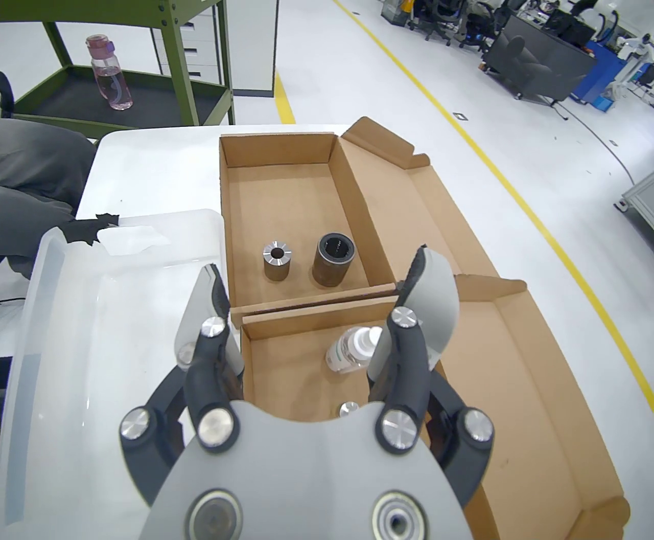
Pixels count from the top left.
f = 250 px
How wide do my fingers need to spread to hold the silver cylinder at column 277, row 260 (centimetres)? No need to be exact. 4 centimetres
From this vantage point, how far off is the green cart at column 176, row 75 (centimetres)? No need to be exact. 56 centimetres
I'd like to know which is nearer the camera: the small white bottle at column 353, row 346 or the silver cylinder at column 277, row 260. the small white bottle
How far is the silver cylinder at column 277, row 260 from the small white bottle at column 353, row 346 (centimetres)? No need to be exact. 16 centimetres
